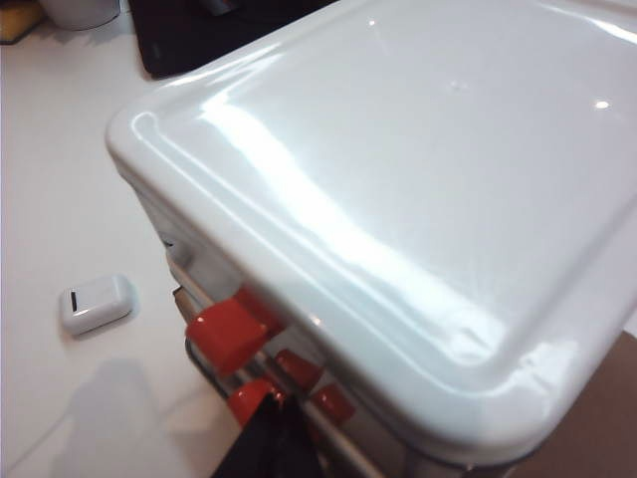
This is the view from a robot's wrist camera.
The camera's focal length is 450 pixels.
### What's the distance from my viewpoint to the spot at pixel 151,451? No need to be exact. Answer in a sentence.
The image puts the spot at pixel 151,451 at a depth of 311 millimetres.

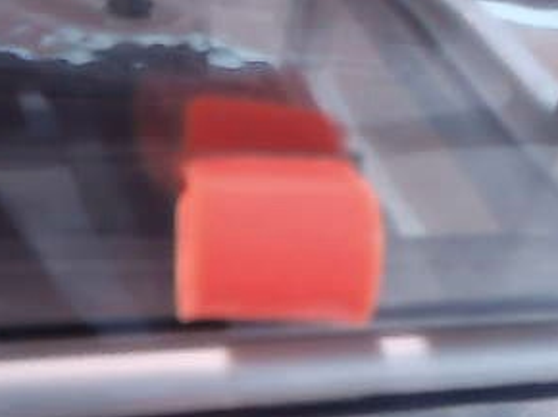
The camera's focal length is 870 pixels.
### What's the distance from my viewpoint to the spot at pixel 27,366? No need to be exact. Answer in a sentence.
The image puts the spot at pixel 27,366 at a depth of 92 millimetres.

